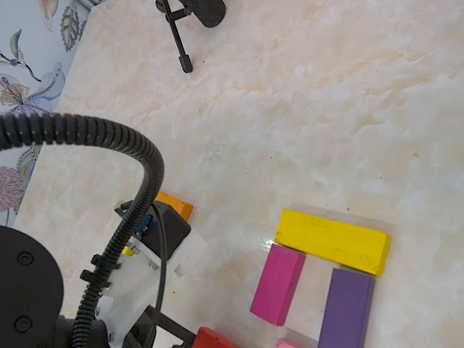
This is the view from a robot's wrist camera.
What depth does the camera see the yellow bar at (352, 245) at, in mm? Around 250 millimeters.
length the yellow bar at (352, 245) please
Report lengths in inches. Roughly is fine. Around 4 inches.
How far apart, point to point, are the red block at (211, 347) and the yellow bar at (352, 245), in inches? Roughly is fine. Around 6 inches.
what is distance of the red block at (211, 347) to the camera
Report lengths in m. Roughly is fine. Around 0.29 meters.
